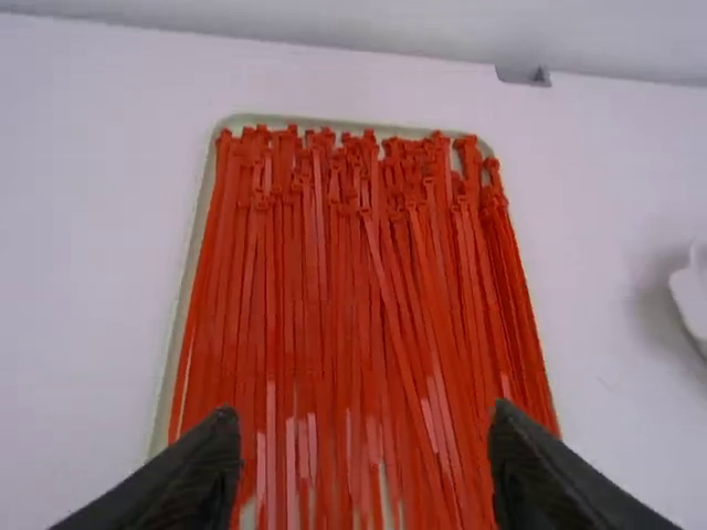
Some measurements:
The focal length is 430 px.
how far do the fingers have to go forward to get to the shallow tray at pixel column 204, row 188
26.9 cm

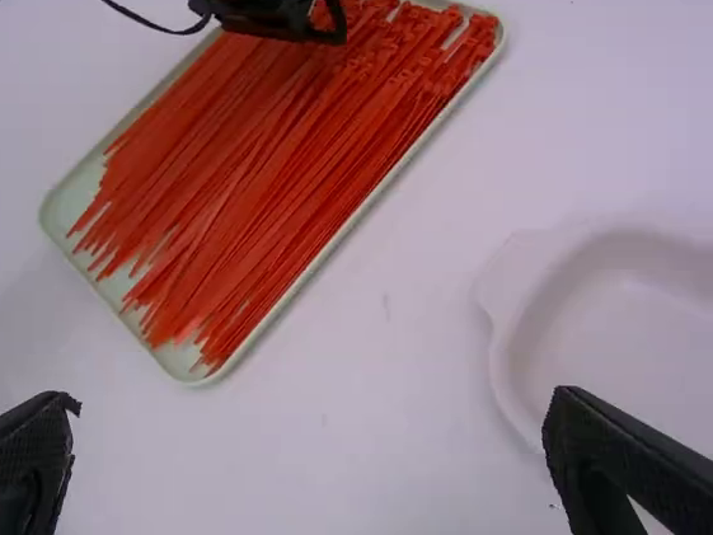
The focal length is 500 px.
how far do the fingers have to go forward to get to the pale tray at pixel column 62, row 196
35.7 cm

